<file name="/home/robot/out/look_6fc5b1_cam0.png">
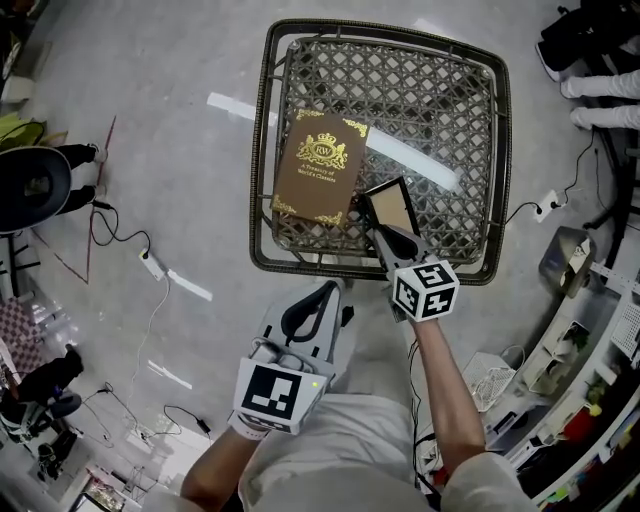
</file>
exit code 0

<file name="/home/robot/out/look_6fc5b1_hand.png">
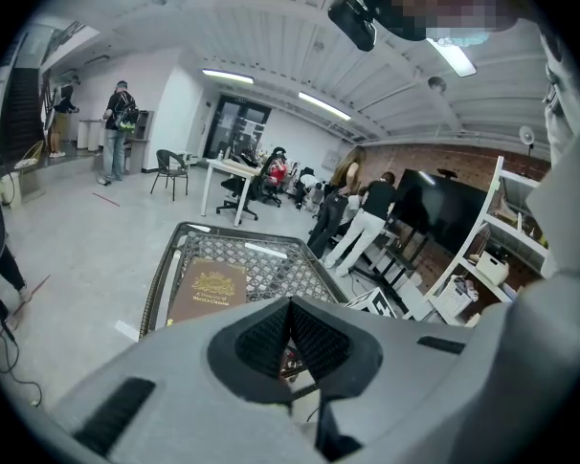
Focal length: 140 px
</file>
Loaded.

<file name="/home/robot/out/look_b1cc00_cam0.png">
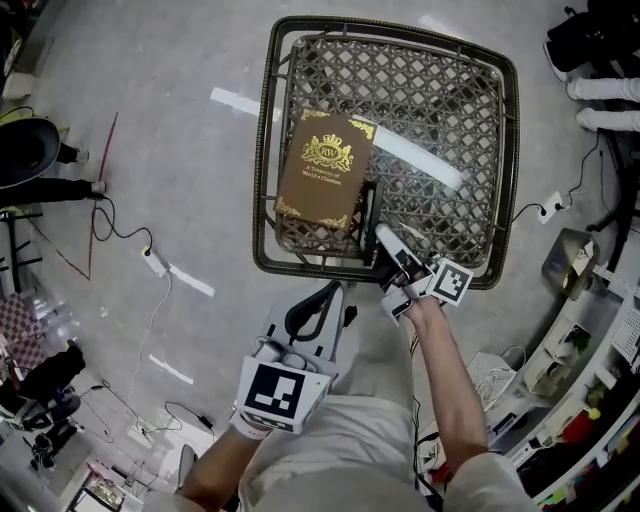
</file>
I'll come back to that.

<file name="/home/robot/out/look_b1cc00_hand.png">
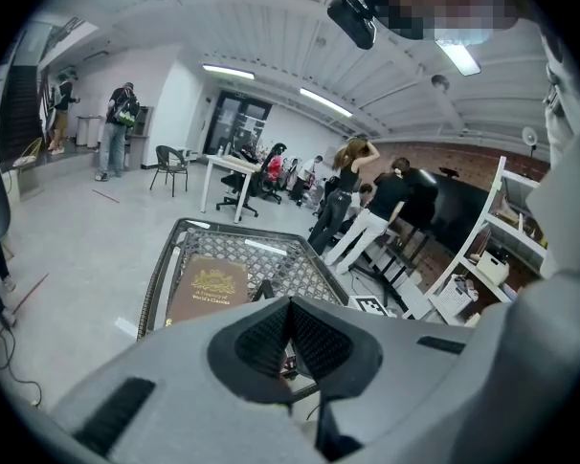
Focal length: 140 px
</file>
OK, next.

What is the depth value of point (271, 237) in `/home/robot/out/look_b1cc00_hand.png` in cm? Roughly 67 cm
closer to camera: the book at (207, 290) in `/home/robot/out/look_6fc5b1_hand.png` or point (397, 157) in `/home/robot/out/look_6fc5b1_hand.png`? The book at (207, 290) in `/home/robot/out/look_6fc5b1_hand.png`
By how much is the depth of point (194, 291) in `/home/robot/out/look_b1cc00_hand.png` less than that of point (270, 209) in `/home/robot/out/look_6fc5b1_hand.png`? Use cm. 271 cm
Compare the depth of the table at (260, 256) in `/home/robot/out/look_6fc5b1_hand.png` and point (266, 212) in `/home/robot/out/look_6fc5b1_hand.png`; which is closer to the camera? The table at (260, 256) in `/home/robot/out/look_6fc5b1_hand.png`
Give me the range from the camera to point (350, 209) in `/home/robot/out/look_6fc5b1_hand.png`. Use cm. Roughly 208 cm
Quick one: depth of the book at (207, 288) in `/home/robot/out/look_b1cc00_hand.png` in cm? Roughly 28 cm
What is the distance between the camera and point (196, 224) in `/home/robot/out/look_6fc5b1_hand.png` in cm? Roughly 54 cm
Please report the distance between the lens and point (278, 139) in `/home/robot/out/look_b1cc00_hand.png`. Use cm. Roughly 400 cm
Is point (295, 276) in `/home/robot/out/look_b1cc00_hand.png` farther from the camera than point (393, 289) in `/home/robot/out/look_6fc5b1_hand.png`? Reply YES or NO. NO
